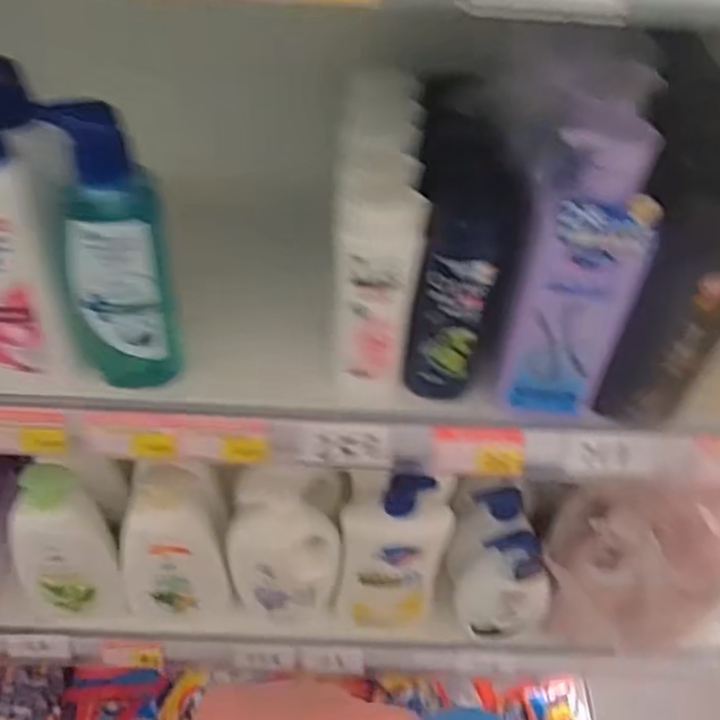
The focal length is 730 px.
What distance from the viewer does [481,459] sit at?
1.893 ft

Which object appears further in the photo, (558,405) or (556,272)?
(558,405)

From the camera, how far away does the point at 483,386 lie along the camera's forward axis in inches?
22.62

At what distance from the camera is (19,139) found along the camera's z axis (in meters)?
0.442

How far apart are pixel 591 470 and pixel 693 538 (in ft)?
0.889

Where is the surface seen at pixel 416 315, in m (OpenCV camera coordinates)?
(0.041, -0.033, 0.539)

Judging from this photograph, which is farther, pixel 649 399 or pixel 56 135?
pixel 649 399

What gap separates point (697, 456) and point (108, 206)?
1.564 feet

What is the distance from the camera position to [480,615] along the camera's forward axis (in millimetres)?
860

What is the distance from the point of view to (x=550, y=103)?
0.494 meters

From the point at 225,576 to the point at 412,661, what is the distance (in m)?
0.252

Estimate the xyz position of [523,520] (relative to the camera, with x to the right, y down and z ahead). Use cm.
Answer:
(18.8, 18.4, 84.1)

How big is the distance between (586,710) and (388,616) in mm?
691

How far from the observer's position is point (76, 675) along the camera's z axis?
3.904 feet

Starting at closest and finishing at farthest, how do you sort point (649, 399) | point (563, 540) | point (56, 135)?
point (56, 135)
point (649, 399)
point (563, 540)

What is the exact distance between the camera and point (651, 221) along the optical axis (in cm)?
44.4

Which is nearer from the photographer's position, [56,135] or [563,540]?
[56,135]

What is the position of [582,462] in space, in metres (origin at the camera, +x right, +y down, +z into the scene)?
(0.176, 0.081, 0.581)

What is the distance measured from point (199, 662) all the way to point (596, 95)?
777mm

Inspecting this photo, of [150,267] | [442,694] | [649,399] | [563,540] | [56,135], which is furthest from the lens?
[442,694]

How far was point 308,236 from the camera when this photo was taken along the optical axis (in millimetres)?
548

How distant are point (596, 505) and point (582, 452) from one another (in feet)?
0.845

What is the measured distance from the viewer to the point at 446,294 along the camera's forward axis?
0.511 meters
